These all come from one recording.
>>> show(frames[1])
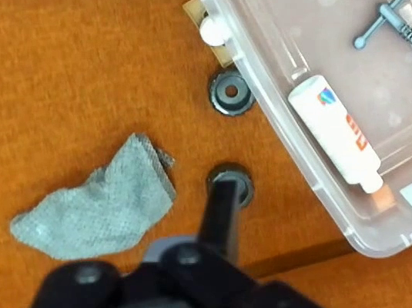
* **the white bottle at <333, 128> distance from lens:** 65.6 cm
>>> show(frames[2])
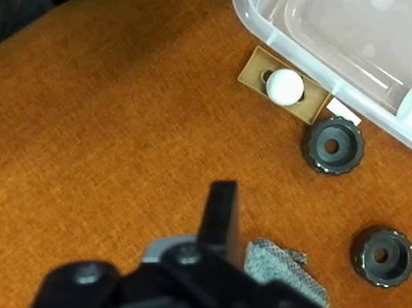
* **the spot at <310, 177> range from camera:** 55.5 cm
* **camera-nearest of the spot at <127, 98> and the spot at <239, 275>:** the spot at <239, 275>
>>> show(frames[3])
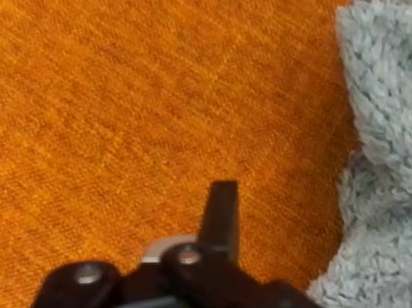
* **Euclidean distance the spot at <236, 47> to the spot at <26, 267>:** 12.7 cm
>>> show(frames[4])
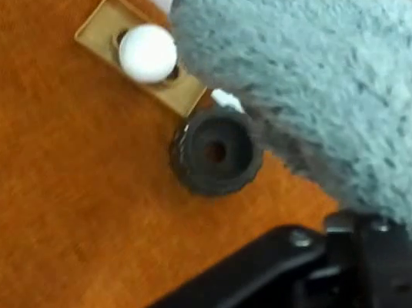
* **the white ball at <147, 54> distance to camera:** 35.2 cm
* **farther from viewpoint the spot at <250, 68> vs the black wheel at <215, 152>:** the black wheel at <215, 152>
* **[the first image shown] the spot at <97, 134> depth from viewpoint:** 70.5 cm
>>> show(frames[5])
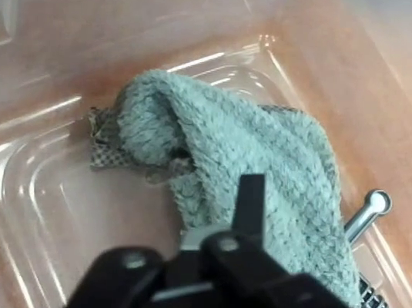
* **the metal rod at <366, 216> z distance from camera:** 32.6 cm
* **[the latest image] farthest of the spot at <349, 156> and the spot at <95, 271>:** the spot at <349, 156>
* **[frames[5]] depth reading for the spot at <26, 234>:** 29.3 cm
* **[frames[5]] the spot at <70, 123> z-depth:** 31.7 cm
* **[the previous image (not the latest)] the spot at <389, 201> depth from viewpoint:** 12.5 cm
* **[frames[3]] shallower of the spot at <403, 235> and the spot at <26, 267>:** the spot at <403, 235>
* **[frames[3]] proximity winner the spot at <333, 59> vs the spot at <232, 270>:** the spot at <232, 270>
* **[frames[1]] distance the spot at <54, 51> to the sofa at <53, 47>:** 0.4 cm
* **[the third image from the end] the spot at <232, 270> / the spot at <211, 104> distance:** 13.3 cm
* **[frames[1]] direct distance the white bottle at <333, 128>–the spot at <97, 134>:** 28.2 cm
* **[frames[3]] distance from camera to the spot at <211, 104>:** 23.8 cm
